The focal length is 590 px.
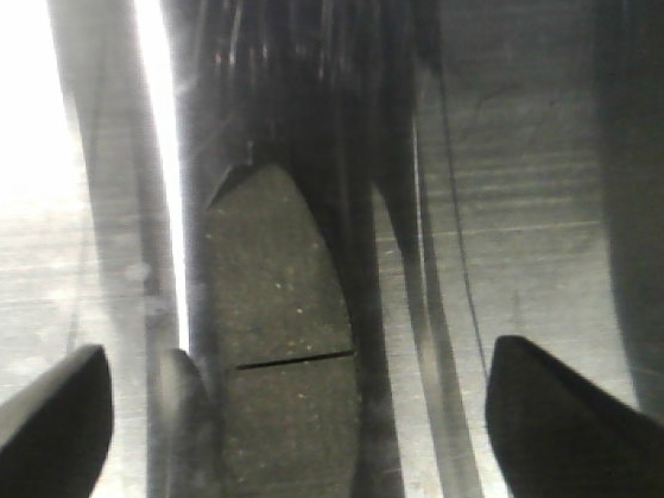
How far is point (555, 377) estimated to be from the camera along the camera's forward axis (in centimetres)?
10.1

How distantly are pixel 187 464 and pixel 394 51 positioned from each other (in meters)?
0.124

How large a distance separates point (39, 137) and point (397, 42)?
0.097 m

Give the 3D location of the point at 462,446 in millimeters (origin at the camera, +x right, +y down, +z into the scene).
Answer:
(35, 53, 161)

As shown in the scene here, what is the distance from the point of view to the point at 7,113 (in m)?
0.149

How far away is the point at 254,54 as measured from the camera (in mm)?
152

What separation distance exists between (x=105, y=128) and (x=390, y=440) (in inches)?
4.45

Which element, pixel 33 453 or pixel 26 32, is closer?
pixel 33 453

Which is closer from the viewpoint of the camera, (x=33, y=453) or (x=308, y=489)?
(x=33, y=453)

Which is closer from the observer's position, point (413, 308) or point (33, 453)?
point (33, 453)

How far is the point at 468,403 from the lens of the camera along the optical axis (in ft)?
0.524

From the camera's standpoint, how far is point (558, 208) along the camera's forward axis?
15.8cm

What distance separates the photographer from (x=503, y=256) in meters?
0.158

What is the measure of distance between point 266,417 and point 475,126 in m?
0.094

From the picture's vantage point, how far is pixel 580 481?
9.0 cm

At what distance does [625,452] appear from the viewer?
0.079 metres

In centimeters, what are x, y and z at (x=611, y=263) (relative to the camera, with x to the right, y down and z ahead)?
(7.4, 0.4, 16.1)

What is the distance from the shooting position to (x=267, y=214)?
5.91 inches

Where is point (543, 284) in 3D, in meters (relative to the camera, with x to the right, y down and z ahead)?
(0.056, 0.009, 0.160)

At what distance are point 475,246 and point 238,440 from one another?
0.081 m
